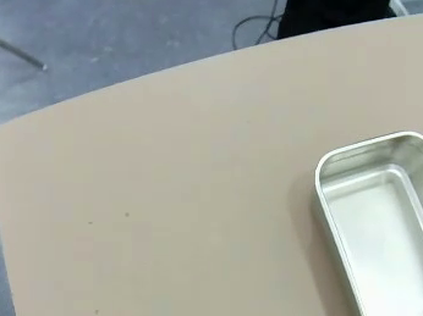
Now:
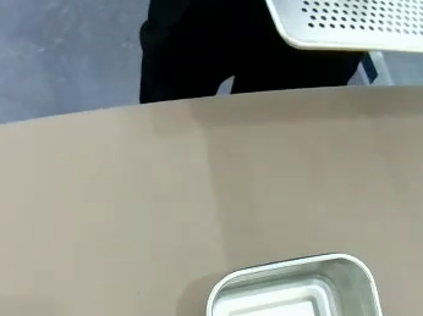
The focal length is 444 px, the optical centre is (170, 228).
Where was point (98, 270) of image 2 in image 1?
[218, 179]
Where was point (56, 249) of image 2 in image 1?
[180, 169]
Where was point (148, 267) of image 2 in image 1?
[258, 172]
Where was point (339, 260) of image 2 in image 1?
[407, 139]
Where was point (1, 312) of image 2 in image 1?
[142, 227]
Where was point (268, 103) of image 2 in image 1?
[324, 38]
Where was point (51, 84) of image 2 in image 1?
hidden
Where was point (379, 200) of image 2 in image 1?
out of view
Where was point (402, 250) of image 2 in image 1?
out of view
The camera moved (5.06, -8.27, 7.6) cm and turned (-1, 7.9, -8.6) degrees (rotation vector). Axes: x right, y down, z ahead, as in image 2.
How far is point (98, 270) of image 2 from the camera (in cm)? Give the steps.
Match in image 1: (218, 179)
Lens distortion: small
Corrected for the turn = (218, 179) rotated by (1, -7.9, 8.6) degrees = (164, 175)
Disparity in y = 175 - 270 = -95 px
Pixels from centre = 175 - 228 = -53 px
Depth = (focal length * move down - pixels from centre * move ahead) / disparity = (444 * (-8.27) - (-53) * 7.6) / (-95) = (-3671.88 - (-402.8)) / (-95) = -3269.08 / (-95) = 34.4 cm
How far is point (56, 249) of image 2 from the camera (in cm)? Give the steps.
Match in image 1: (180, 169)
Lens distortion: small
Corrected for the turn = (180, 169) rotated by (1, -7.9, 8.6) degrees = (128, 158)
Disparity in y = 158 - 249 = -91 px
Pixels from centre = 158 - 228 = -70 px
Depth = (focal length * move down - pixels from centre * move ahead) / disparity = (444 * (-8.27) - (-70) * 7.6) / (-91) = (-3671.88 - (-532)) / (-91) = -3139.88 / (-91) = 34.5 cm
